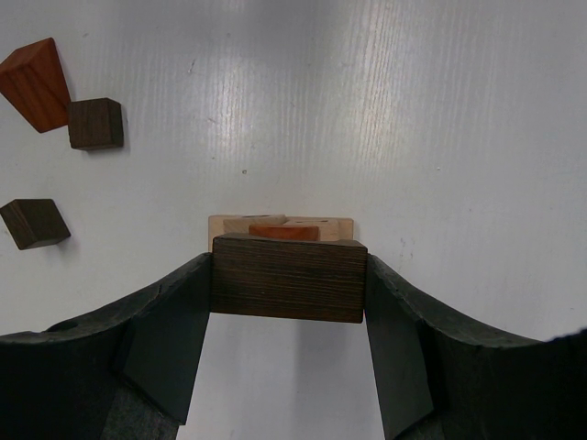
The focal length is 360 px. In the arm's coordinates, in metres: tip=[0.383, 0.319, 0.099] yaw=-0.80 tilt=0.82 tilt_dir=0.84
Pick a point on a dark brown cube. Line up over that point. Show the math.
Dark brown cube: at (94, 118)
Where the gripper would land: (287, 262)
Gap right in the picture ≈ -0.131 m
Gap up in the picture ≈ 0.077 m
Picture right, in the arm's axes = (cos(yaw), sin(yaw)) = (cos(-0.80), sin(-0.80)) = (0.697, -0.717)
Picture up, in the arm's axes = (-sin(yaw), cos(yaw)) = (0.717, 0.697)
Move = gap right × picture right + gap up × picture up = -0.131 × (0.697, -0.717) + 0.077 × (0.717, 0.697) = (-0.036, 0.148) m
New position = tip + move = (0.383, 0.319) + (-0.036, 0.148) = (0.347, 0.467) m
Length of the move = √((-0.036)² + 0.148²) = 0.152 m
Lined up to begin with (within 0.02 m)? 0.152 ≥ 0.02, so no
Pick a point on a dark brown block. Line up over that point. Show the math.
Dark brown block: at (33, 220)
Where the gripper would land: (287, 262)
Gap right in the picture ≈ -0.170 m
Gap up in the picture ≈ 0.013 m
Picture right, in the arm's axes = (cos(yaw), sin(yaw)) = (cos(-0.80), sin(-0.80)) = (0.697, -0.717)
Picture up, in the arm's axes = (-sin(yaw), cos(yaw)) = (0.717, 0.697)
Move = gap right × picture right + gap up × picture up = -0.170 × (0.697, -0.717) + 0.013 × (0.717, 0.697) = (-0.109, 0.131) m
New position = tip + move = (0.383, 0.319) + (-0.109, 0.131) = (0.274, 0.450) m
Length of the move = √((-0.109)² + 0.131²) = 0.170 m
Lined up to begin with (within 0.02 m)? 0.170 ≥ 0.02, so no
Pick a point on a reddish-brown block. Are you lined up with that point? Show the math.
Reddish-brown block: at (33, 84)
Where the gripper would land: (287, 262)
Gap right in the picture ≈ -0.167 m
Gap up in the picture ≈ 0.098 m
Picture right, in the arm's axes = (cos(yaw), sin(yaw)) = (cos(-0.80), sin(-0.80)) = (0.697, -0.717)
Picture up, in the arm's axes = (-sin(yaw), cos(yaw)) = (0.717, 0.697)
Move = gap right × picture right + gap up × picture up = -0.167 × (0.697, -0.717) + 0.098 × (0.717, 0.697) = (-0.046, 0.188) m
New position = tip + move = (0.383, 0.319) + (-0.046, 0.188) = (0.337, 0.507) m
Length of the move = √((-0.046)² + 0.188²) = 0.194 m
Lined up (within 0.02 m)? 0.194 ≥ 0.02, so no
